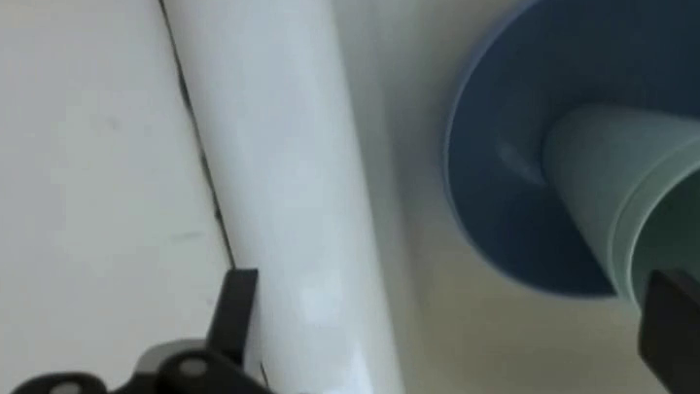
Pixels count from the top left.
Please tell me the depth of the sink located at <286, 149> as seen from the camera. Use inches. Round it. 8 inches.
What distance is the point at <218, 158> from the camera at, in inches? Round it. It's roughly 8 inches from the lens.
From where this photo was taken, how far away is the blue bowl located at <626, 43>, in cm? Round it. Estimated at 39 centimeters.
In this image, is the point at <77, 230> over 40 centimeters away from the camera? no
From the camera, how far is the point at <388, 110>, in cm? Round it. It's roughly 37 centimeters from the lens.
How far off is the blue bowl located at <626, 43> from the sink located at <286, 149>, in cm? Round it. 26 centimeters or so.
